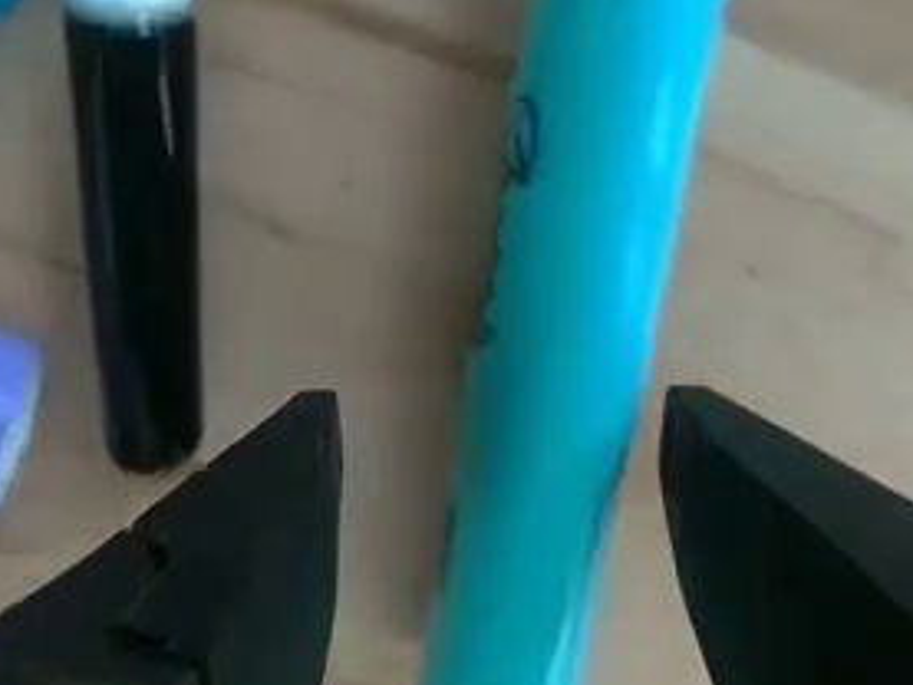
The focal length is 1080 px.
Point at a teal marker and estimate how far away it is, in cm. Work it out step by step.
Position in the image: (575, 215)
Opposite edges: (504, 180), (681, 218)
Span in pixels = √((681 − 504)² + (218 − 180)²) = 181 px
Actual span ≈ 1.7 cm
Distance from the camera = focal length × actual span ÷ span in pixels = 1080 × 1.7 ÷ 181 = 10.1 cm
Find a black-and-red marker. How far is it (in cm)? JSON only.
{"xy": [140, 149], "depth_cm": 9.9}
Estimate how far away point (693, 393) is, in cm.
10.5
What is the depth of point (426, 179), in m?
0.111
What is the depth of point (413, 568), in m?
0.129
